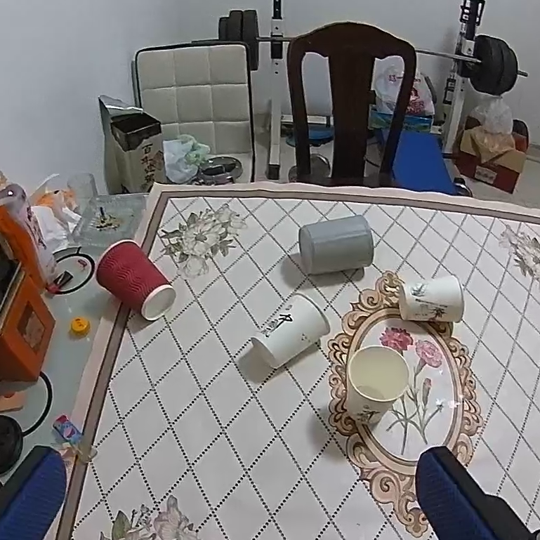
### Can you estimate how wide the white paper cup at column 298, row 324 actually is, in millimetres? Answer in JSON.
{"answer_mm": 60}

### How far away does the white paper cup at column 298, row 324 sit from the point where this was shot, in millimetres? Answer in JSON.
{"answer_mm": 562}

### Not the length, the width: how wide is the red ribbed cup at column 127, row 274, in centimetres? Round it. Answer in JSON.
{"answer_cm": 8}

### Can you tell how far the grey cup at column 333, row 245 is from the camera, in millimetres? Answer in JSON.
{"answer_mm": 638}

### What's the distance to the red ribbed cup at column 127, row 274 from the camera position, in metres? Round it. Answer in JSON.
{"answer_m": 0.62}

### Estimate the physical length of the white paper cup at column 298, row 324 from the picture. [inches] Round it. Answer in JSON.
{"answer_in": 4}

